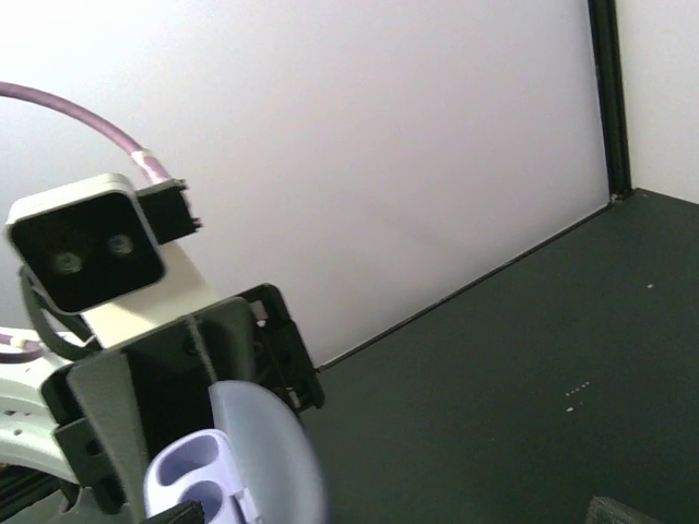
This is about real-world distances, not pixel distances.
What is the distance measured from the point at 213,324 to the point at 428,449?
0.411 metres

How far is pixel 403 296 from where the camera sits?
0.787 m

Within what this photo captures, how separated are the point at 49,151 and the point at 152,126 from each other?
11.8cm

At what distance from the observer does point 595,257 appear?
686 millimetres

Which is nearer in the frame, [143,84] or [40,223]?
[40,223]

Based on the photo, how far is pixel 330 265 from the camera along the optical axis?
72.5 cm

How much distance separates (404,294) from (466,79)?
0.349 m

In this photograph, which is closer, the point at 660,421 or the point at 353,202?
the point at 660,421

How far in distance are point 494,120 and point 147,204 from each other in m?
0.655

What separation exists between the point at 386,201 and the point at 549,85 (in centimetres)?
33.1

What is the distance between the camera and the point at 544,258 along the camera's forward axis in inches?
28.96

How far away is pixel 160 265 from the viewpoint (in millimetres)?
188

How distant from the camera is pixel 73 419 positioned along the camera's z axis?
19.5 centimetres

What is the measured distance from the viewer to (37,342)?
0.364 metres

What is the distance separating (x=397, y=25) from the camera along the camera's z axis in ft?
2.080

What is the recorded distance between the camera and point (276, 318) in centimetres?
21.9

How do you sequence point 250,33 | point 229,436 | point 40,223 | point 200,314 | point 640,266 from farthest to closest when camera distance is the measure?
point 640,266 → point 250,33 → point 200,314 → point 40,223 → point 229,436

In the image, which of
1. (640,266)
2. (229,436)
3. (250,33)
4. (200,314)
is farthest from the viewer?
(640,266)

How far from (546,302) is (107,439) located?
606 millimetres

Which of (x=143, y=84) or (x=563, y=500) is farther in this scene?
(x=143, y=84)

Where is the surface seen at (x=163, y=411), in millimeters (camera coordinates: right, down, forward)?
(-71, 58, 187)

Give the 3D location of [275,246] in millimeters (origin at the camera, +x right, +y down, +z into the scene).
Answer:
(-104, -23, 687)

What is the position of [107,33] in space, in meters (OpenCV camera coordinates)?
(-0.266, -0.253, 0.540)
